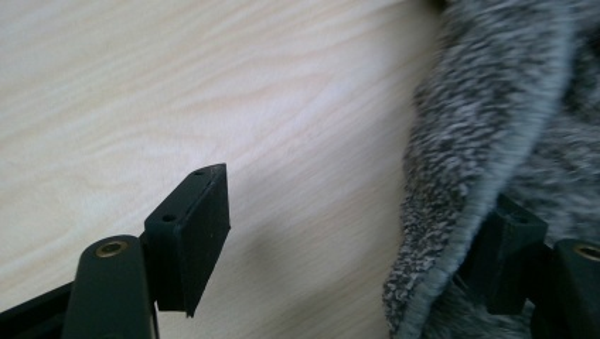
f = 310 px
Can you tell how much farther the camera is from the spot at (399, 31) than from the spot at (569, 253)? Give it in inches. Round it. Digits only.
3
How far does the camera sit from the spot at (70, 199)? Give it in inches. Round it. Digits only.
5
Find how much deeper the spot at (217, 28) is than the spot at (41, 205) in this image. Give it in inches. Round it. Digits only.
1
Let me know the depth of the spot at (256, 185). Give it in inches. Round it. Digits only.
5
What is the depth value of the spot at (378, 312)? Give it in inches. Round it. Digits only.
4
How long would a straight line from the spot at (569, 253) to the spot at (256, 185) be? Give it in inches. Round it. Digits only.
4
